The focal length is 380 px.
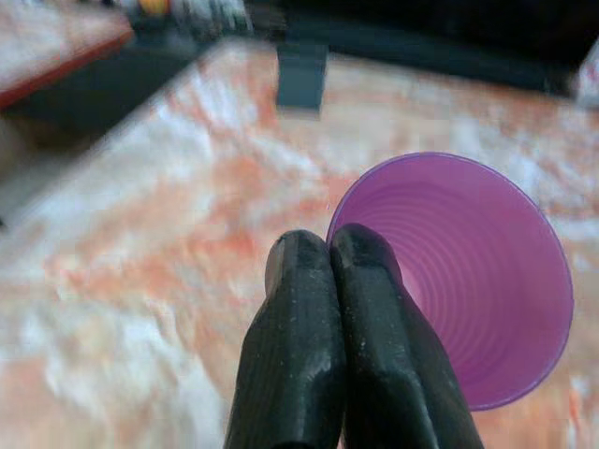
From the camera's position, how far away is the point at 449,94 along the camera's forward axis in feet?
1.98

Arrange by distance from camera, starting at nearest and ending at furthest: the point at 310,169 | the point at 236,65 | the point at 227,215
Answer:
the point at 227,215 < the point at 310,169 < the point at 236,65

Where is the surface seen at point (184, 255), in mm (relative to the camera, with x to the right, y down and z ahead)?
(-97, 25, 316)

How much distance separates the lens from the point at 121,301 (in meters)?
0.28

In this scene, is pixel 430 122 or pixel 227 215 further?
pixel 430 122

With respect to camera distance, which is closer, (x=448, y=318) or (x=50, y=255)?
(x=448, y=318)

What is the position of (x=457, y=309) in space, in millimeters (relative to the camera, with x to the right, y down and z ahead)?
(61, 33, 149)

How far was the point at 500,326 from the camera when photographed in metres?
0.13

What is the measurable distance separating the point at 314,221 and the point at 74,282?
0.20 meters

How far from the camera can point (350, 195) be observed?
0.13 meters

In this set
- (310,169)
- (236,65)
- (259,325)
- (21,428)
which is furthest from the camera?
(236,65)

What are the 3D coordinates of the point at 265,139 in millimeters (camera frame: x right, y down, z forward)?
(-43, -102, 456)

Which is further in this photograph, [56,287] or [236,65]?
[236,65]

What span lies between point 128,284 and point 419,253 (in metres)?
0.22

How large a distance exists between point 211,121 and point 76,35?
435mm

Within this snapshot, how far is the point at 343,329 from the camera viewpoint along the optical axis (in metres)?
0.07

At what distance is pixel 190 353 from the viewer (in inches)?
9.97

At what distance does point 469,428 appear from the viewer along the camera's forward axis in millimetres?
55

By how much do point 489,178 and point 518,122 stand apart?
50.6 cm

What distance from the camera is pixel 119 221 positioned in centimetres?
33.8

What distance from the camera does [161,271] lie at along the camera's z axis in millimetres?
302

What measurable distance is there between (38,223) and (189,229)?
128mm

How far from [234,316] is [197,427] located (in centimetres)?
7.7
